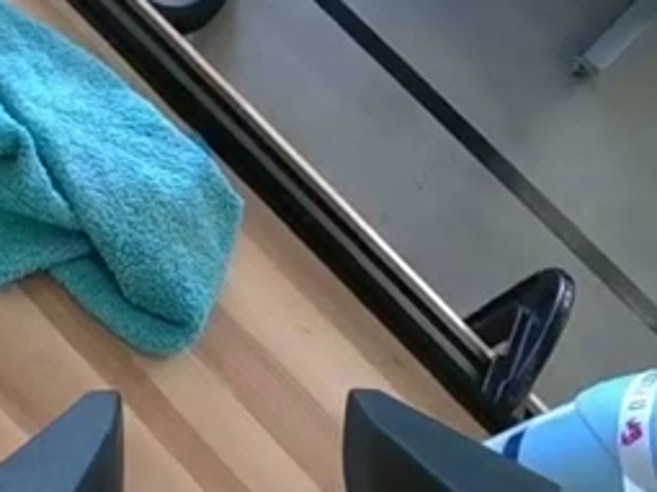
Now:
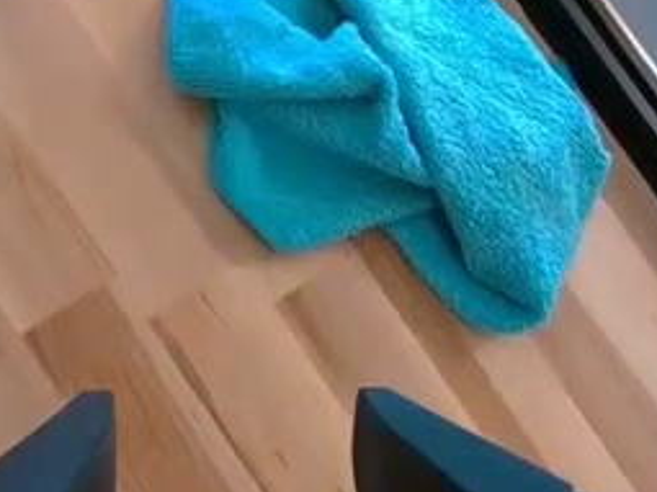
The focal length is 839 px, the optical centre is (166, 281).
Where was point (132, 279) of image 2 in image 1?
out of view
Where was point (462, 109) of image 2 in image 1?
[100, 163]
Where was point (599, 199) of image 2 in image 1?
[240, 235]
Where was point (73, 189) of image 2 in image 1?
out of view
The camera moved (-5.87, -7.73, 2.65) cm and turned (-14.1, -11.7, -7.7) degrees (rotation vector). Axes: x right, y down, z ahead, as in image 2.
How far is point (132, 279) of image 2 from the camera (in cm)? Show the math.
In image 1: out of view, so can't triangulate
Depth ≈ 32.9 cm
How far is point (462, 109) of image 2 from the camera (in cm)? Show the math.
In image 1: (100, 163)
Lens distortion: small
Corrected for the turn = (100, 163) rotated by (14.1, 11.7, 7.7) degrees = (306, -58)
Parallax in y = -58 - 109 = -167 px
Pixels from centre = -58 - 281 = -339 px
Depth = (focal length · move down - pixels from centre · move ahead) / parallax = (839 · (-7.73) - (-339) · 2.65) / (-167) = (-6485.47 - (-898.35)) / (-167) = -5587.12 / (-167) = 33.5 cm
